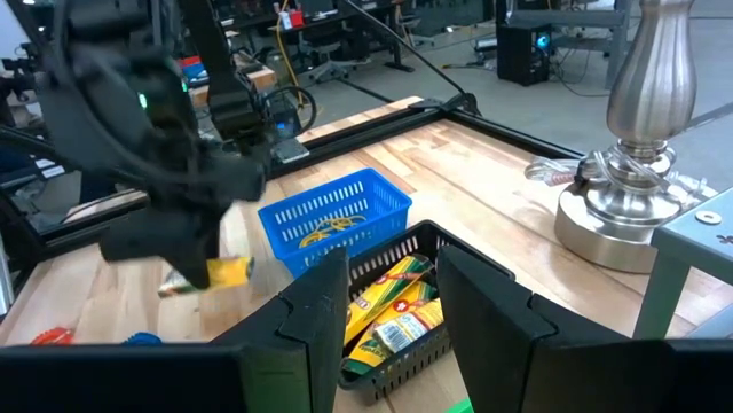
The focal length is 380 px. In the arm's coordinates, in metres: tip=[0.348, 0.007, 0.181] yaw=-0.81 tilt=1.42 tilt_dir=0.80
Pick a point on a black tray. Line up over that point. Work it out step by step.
Black tray: at (426, 236)
Going straight down, the gripper lands: below the picture
Error right in the picture ≈ 0.017 m
Error up in the picture ≈ 0.218 m
Picture right, in the arm's axes = (cos(yaw), sin(yaw)) = (cos(-0.81), sin(-0.81)) = (0.689, -0.724)
Picture up, in the arm's axes = (-sin(yaw), cos(yaw)) = (0.724, 0.689)
Move = error right × picture right + error up × picture up = 0.017 × (0.689, -0.724) + 0.218 × (0.724, 0.689) = (0.170, 0.138) m
New position = tip + move = (0.348, 0.007) + (0.170, 0.138) = (0.518, 0.145) m
Length of the move = √(0.170² + 0.138²) = 0.219 m
Lined up before moving (within 0.02 m)? 0.219 ≥ 0.02, so no
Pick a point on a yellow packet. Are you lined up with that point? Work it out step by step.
Yellow packet: at (414, 265)
Going straight down, the gripper lands: below the picture
Error right in the picture ≈ -0.001 m
Error up in the picture ≈ 0.180 m
Picture right, in the arm's axes = (cos(yaw), sin(yaw)) = (cos(-0.81), sin(-0.81)) = (0.689, -0.724)
Picture up, in the arm's axes = (-sin(yaw), cos(yaw)) = (0.724, 0.689)
Move = error right × picture right + error up × picture up = -0.001 × (0.689, -0.724) + 0.180 × (0.724, 0.689) = (0.130, 0.125) m
New position = tip + move = (0.348, 0.007) + (0.130, 0.125) = (0.478, 0.132) m
Length of the move = √(0.130² + 0.125²) = 0.180 m
Lined up (within 0.02 m)? 0.180 ≥ 0.02, so no
